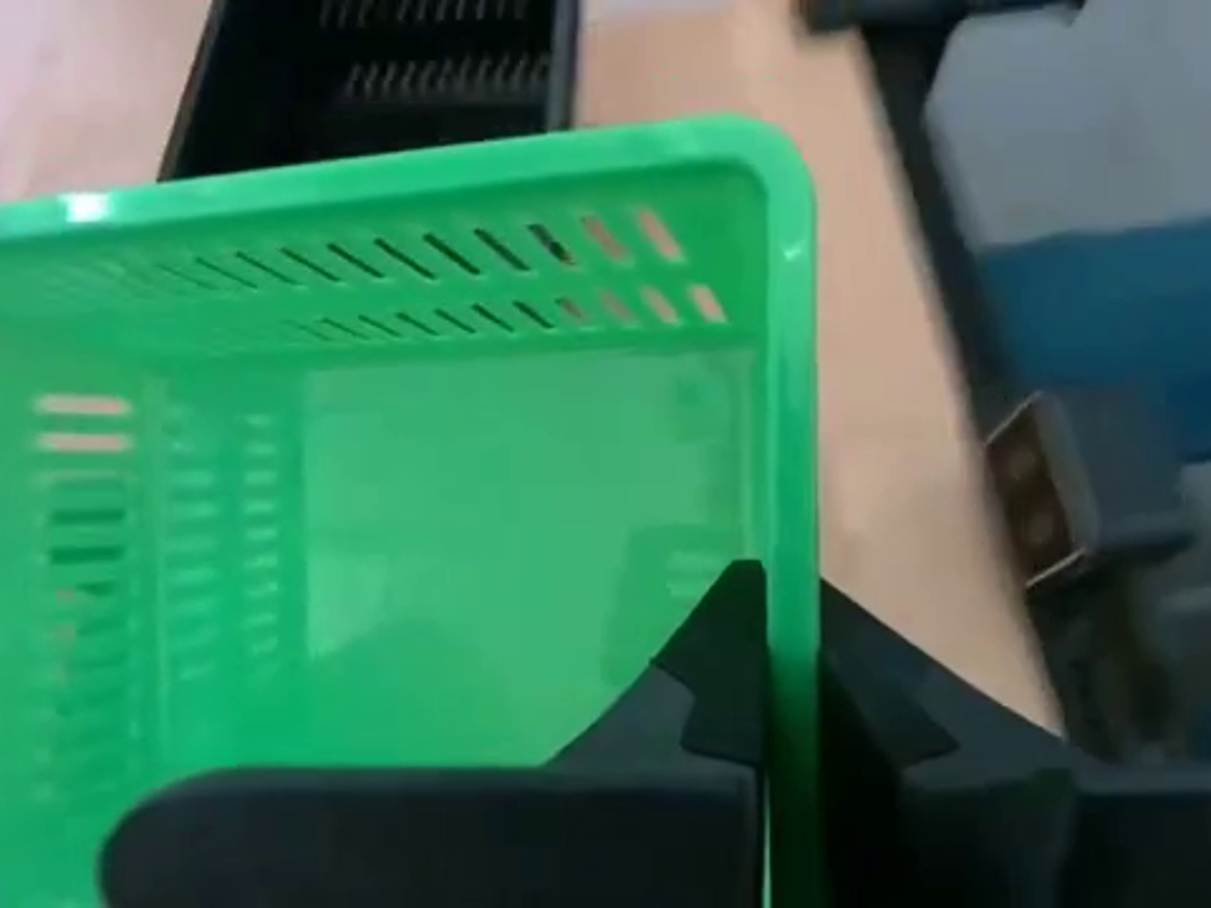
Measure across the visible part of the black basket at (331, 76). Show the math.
Real size ≈ 11.5 cm
Opposite edges: (187, 89), (573, 89)
Size in the image = 573 − 187 = 386 px
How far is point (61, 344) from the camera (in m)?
0.15
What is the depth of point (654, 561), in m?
0.16
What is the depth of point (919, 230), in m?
0.29
